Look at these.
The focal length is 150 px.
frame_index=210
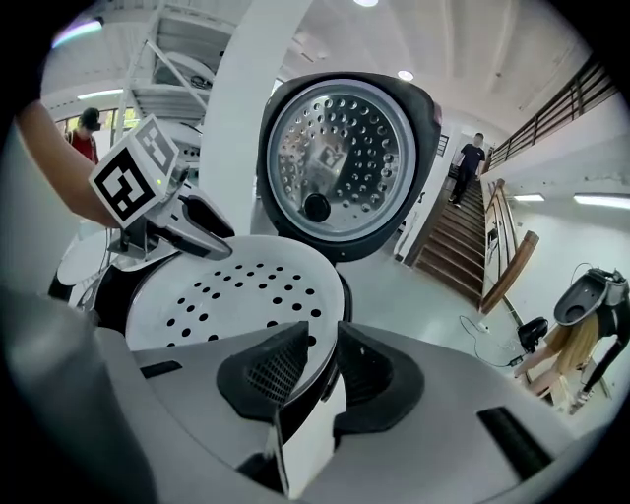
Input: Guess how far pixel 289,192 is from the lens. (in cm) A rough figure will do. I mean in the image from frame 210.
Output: 24 centimetres
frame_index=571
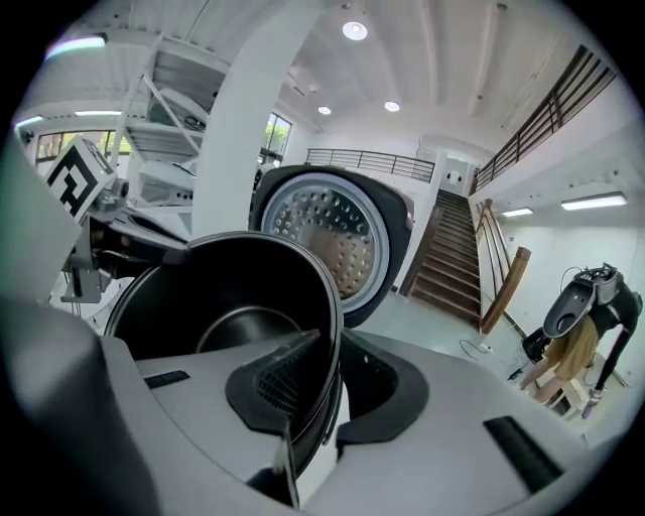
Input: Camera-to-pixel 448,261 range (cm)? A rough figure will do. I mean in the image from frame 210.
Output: 188 centimetres
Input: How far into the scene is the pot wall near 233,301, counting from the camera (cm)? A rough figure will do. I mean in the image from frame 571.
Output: 18 centimetres
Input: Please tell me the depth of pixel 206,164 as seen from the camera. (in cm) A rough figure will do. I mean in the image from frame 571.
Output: 50 centimetres
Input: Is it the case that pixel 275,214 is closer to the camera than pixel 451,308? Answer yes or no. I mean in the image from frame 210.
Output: Yes
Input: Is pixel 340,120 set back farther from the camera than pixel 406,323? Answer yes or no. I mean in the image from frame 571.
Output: Yes
